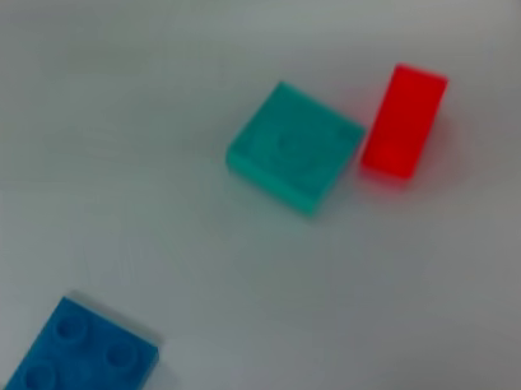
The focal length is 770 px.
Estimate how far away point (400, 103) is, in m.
0.229
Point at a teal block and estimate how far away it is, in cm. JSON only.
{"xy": [294, 148], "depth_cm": 23.1}
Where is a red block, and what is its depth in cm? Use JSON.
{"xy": [405, 119], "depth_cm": 23.0}
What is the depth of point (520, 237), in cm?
22.9
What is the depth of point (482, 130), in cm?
24.7
